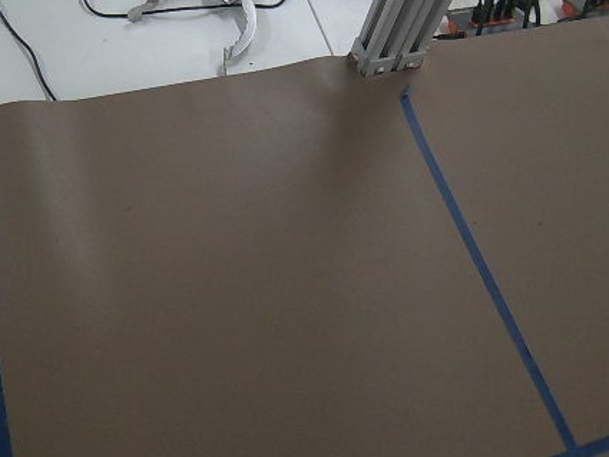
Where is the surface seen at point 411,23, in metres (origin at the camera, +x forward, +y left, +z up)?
(0.596, -0.095, 0.181)

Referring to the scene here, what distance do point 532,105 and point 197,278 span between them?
0.38m

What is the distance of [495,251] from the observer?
1.936 ft

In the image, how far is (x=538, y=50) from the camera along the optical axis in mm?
711

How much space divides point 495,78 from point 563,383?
30.7 centimetres

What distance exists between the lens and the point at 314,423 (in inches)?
19.39

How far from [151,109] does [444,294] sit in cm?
30.0

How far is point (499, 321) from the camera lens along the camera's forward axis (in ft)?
1.84

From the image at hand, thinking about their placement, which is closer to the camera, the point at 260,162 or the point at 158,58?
the point at 260,162

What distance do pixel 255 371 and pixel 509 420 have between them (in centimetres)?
19.9

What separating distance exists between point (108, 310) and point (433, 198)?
297mm

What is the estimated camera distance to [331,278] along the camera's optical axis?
548 millimetres

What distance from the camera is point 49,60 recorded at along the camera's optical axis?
28.06 inches

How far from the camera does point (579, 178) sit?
645 millimetres

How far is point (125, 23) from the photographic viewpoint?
75.6 centimetres

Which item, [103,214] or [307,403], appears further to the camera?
[103,214]

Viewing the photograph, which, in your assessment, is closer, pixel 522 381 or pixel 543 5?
pixel 522 381

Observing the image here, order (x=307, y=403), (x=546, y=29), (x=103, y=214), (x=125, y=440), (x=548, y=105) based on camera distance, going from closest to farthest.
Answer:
(x=125, y=440), (x=307, y=403), (x=103, y=214), (x=548, y=105), (x=546, y=29)

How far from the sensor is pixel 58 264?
1.660 feet

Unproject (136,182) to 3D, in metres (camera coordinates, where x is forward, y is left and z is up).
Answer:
(0.551, 0.141, 0.038)

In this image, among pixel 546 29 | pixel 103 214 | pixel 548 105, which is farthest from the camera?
pixel 546 29

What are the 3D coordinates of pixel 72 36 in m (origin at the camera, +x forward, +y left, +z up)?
(0.733, 0.261, 0.216)

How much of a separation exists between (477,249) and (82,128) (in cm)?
35.7
